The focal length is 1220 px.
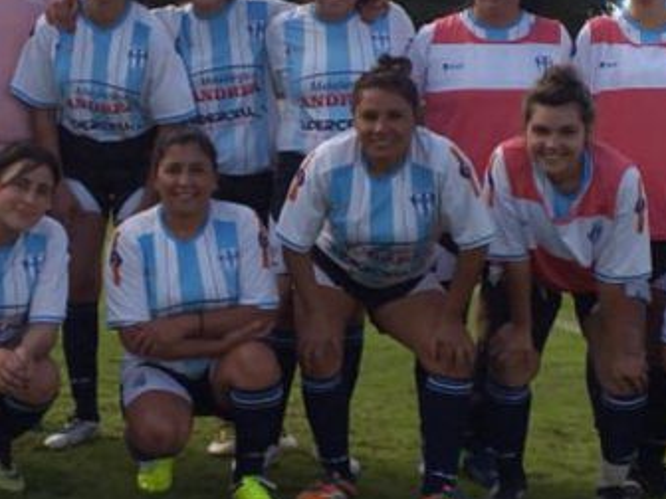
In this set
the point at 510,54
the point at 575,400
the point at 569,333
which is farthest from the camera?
the point at 569,333

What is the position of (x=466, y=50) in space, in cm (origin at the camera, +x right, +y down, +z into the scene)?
(47, -71, 440)

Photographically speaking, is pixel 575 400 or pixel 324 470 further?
pixel 575 400

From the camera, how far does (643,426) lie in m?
4.31

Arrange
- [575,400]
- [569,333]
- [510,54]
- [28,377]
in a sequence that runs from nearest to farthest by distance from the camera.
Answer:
[28,377]
[510,54]
[575,400]
[569,333]

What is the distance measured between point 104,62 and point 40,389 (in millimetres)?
1213

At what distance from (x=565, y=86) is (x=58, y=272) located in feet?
5.61

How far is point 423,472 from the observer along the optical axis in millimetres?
4261

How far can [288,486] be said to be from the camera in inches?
170

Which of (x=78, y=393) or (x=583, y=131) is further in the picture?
(x=78, y=393)

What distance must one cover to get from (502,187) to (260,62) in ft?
3.43

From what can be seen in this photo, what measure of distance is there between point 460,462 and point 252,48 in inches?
66.8

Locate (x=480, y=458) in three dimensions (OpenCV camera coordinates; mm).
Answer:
(522, 753, 4597)

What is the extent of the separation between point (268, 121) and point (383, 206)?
826mm

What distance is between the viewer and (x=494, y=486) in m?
4.45

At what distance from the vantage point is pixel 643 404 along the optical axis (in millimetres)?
4250

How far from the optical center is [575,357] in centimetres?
776

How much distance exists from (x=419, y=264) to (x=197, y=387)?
0.85 meters

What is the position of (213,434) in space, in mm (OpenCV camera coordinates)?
(-491, 752, 5003)

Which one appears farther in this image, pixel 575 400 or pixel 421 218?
pixel 575 400

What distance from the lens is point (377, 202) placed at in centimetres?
399

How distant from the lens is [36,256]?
12.8 feet

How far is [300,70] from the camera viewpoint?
14.4ft
